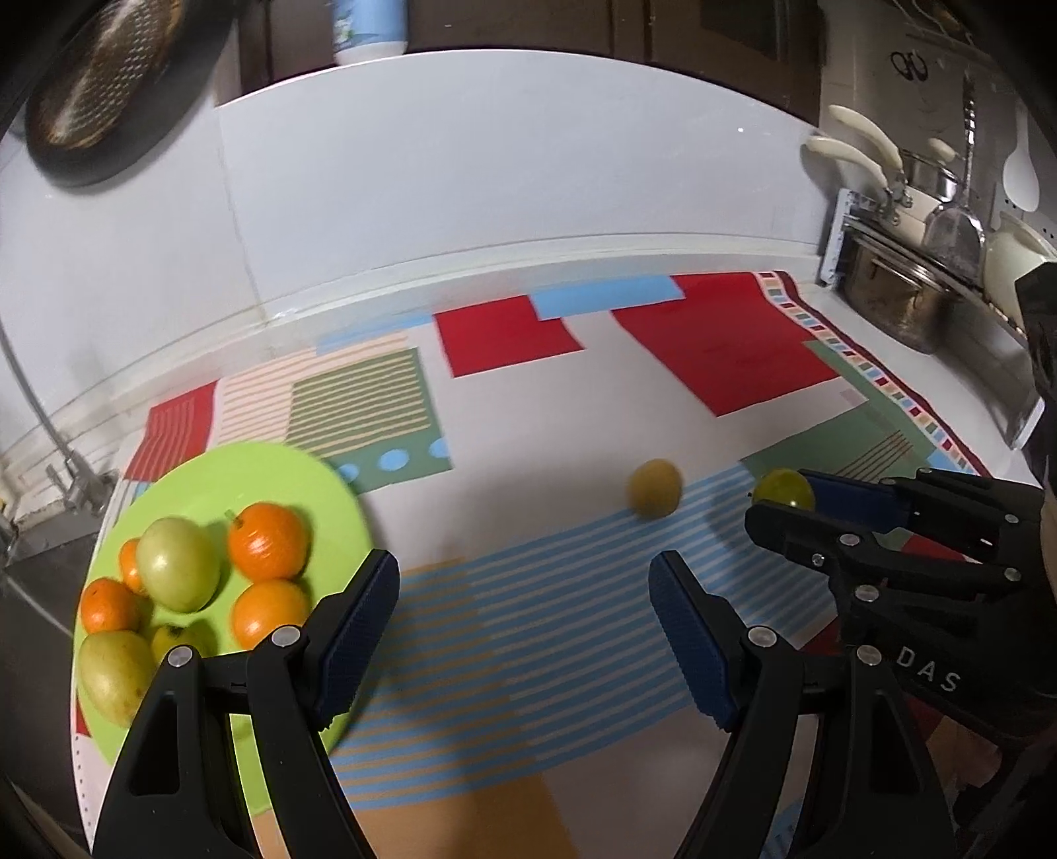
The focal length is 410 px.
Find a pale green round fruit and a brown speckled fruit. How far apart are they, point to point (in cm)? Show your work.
Pale green round fruit: pixel (185, 567), depth ≈ 13.4 cm
Brown speckled fruit: pixel (655, 484), depth ≈ 18.2 cm
Offset across the image ≈ 22.2 cm
Depth offset = 18.2 - 13.4 = 4.8 cm
Total distance = sqrt(offset across the image^2 + depth offset^2) = sqrt(22.2^2 + 4.8^2) = 22.7 cm
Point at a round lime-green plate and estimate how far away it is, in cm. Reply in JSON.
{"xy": [225, 478], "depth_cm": 20.0}
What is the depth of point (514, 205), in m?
0.307
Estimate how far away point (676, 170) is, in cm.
32.0
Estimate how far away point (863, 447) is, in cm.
22.3
